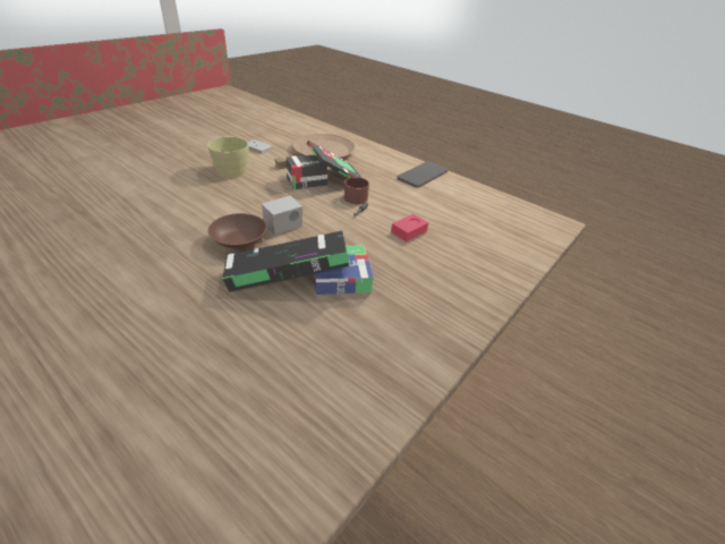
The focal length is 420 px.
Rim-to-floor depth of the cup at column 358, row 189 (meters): 0.034 m
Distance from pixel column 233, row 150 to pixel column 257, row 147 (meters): 0.100 m
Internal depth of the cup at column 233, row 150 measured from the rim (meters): 0.069 m
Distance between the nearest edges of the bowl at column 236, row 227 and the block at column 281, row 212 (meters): 0.012 m
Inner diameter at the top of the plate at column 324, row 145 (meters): 0.169 m
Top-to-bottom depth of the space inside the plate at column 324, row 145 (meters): 0.013 m
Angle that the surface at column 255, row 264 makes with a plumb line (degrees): 77 deg
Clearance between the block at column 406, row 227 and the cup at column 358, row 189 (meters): 0.122 m
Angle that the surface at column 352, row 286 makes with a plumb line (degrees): 0 deg
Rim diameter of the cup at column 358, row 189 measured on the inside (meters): 0.055 m
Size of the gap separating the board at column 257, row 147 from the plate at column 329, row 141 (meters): 0.057 m
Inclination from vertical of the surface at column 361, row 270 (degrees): 90 deg
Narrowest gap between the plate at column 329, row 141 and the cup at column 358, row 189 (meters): 0.159 m
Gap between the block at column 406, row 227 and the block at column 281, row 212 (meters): 0.184 m
